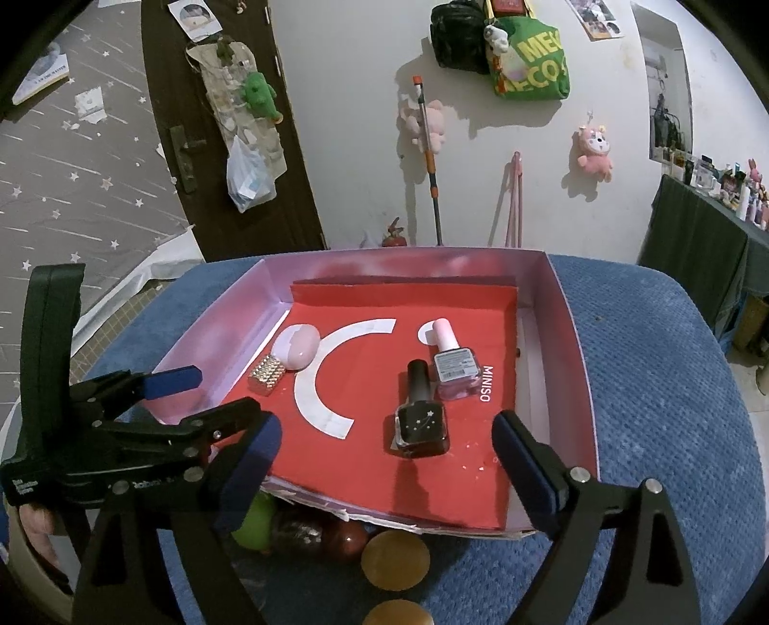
From the camera's view, which side of the pink nail polish bottle at (457, 369) should you push, left or right, to slide it away from the gold studded cylinder at (268, 372)?
Answer:
left
In a pixel editor, which arrow, left or right, would you hold to drag a marker placed on the gold studded cylinder at (268, 372) over to the pink nail polish bottle at (457, 369)?
Answer:
right
Which border of the image, right or left, is nearer to the pink-walled box at (553, 404)?
Answer:
right
